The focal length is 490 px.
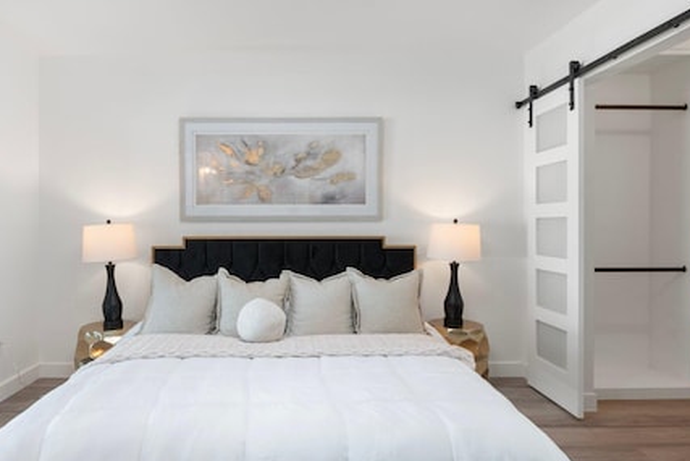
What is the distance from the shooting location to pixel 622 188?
4.37m

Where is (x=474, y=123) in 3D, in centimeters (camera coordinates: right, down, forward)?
(102, -86, 405)

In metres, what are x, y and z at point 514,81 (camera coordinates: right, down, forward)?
(1.35, -1.20, 4.09)

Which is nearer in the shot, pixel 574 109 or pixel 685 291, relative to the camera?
pixel 574 109

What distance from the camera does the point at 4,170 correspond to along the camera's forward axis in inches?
128

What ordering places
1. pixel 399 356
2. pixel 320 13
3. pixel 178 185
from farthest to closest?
pixel 178 185 → pixel 320 13 → pixel 399 356

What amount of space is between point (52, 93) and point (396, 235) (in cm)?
300

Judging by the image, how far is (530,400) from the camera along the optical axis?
3.67 metres

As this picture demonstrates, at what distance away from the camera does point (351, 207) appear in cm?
392

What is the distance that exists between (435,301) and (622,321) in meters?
1.68

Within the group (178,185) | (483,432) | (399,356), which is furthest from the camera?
(178,185)

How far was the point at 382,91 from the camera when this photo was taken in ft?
13.0

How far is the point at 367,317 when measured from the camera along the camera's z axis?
3196 millimetres

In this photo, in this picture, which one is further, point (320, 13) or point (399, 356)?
point (320, 13)

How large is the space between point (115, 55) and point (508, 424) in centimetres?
374

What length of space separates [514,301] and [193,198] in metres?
2.72

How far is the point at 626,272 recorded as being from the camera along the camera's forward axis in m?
4.33

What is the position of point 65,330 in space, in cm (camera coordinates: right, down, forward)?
(-226, 81, 374)

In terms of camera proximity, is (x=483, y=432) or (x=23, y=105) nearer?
(x=483, y=432)

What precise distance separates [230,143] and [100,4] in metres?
1.31

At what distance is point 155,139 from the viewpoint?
12.4 ft

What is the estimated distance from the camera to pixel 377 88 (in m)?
3.96

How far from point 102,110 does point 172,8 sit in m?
1.22
